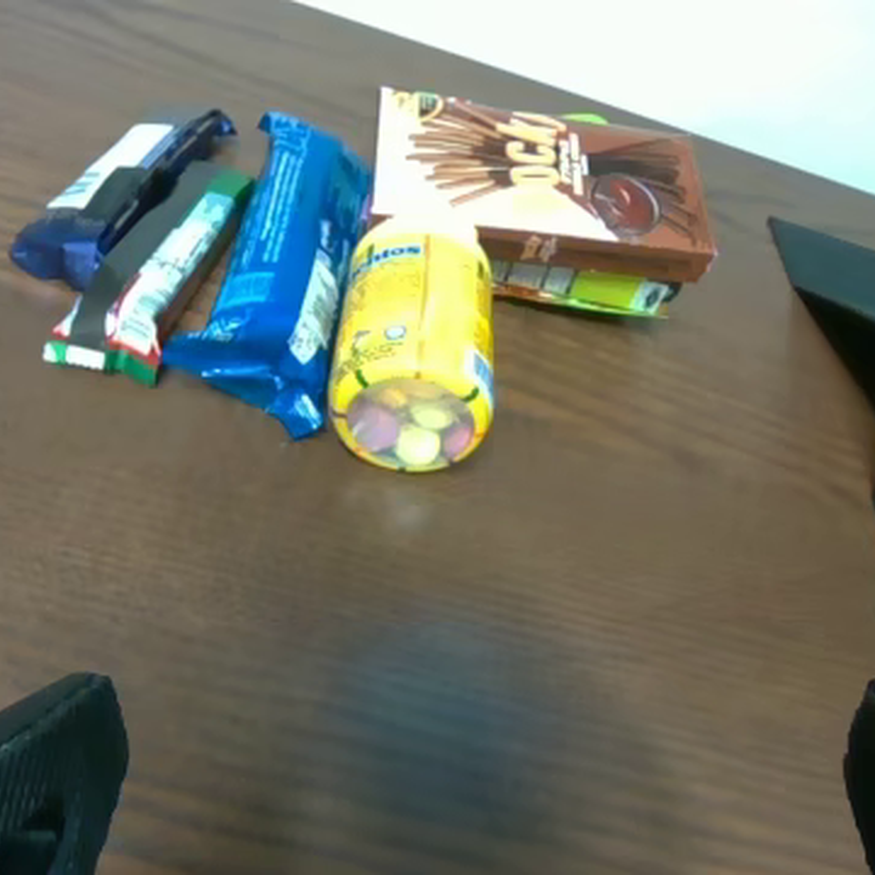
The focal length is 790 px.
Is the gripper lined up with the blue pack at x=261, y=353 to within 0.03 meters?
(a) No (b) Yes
a
